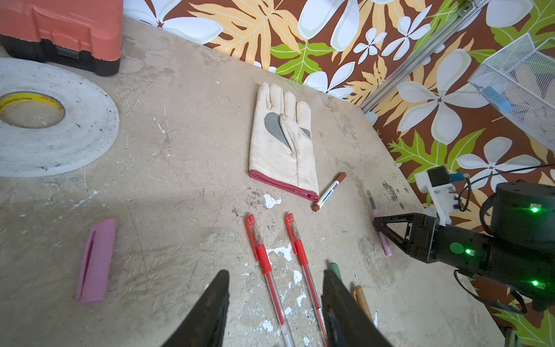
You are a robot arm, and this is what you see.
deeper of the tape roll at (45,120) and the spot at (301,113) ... The spot at (301,113).
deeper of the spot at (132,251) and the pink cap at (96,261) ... The spot at (132,251).
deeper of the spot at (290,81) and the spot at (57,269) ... The spot at (290,81).
